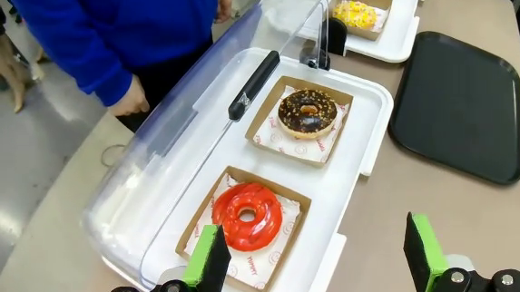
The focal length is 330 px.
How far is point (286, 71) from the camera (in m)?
0.60
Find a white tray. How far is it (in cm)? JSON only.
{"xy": [392, 48], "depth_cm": 65.1}
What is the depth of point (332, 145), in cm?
50.4
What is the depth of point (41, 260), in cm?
114.5
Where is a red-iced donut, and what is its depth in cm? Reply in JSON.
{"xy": [250, 236], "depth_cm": 39.1}
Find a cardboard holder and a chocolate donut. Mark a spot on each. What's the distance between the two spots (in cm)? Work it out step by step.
Cardboard holder: pixel (341, 98), depth: about 54.9 cm
Chocolate donut: pixel (307, 111), depth: about 51.9 cm
Offset in the image plane: about 6.5 cm
Depth offset = 54.9 - 51.9 = 3.0 cm
Distance = sqrt(offset in the image plane^2 + depth offset^2) = sqrt(6.5^2 + 3.0^2) = 7.2 cm
